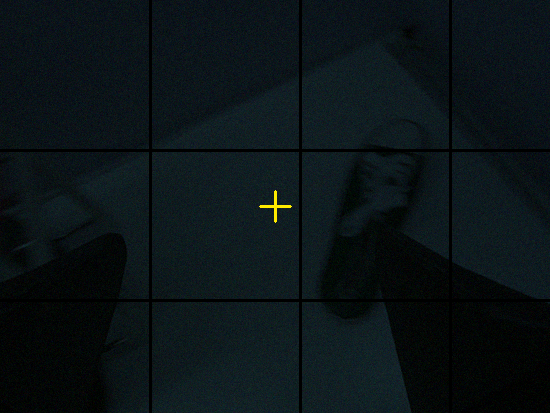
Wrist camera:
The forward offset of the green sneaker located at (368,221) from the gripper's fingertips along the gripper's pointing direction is 7.0in.
